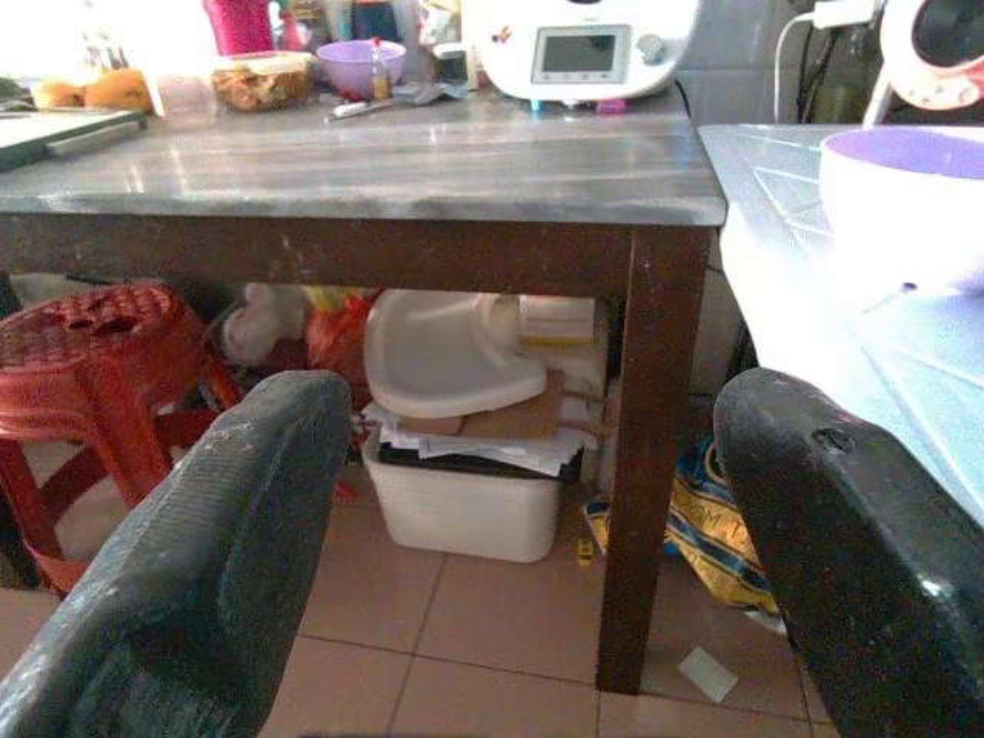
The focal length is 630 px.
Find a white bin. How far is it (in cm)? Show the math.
Position in the image: (438, 511)
Edges: (374, 483), (553, 533)
Size in pixels = √((553 - 374)² + (533 - 483)²) = 186 px
Physical size ≈ 30.6 cm
Distance from the camera = focal length × physical size / size in pixels = 630 × 30.6 / 186 = 103.6 cm
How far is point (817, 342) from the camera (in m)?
0.27
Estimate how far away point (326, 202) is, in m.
0.52
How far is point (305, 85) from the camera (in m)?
0.93
